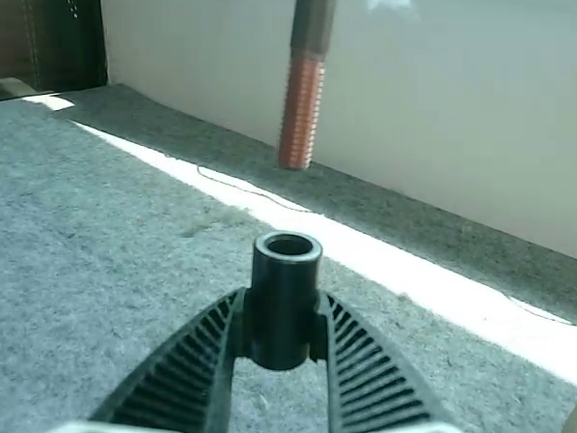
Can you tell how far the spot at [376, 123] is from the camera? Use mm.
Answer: 490 mm
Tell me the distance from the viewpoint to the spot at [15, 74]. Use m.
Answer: 0.640 m
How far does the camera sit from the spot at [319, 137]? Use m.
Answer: 0.541 m
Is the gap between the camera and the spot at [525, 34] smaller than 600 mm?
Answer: yes
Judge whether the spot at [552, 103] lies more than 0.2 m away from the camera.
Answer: yes
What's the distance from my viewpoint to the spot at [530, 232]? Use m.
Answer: 0.435 m
